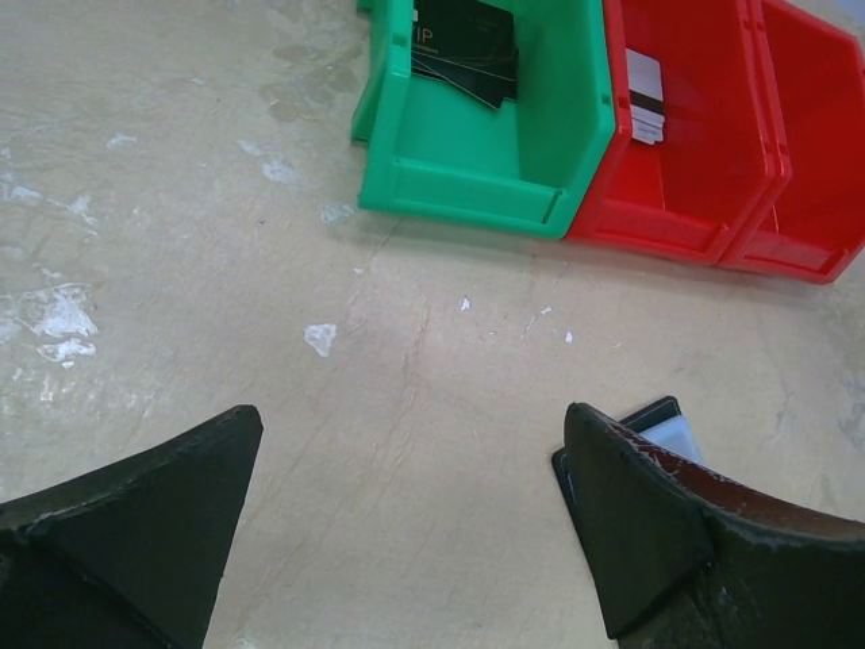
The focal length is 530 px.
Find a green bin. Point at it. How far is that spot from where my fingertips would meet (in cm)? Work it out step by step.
Where the fingertips would meet: at (410, 417), depth ≈ 14.8 cm
Green bin: at (461, 183), depth ≈ 26.3 cm
Forward = object depth - fingertip depth = 26.3 - 14.8 = 11.5 cm
Right of the fingertips ≈ 1.9 cm
Down from the fingertips ≈ -9.8 cm
Straight-line distance = √(forward² + right² + down²) = √(11.5² + 1.9² + (-9.8)²) = 15.2 cm
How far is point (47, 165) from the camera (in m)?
0.235
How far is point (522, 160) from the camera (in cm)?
33.2
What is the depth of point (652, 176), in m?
0.379
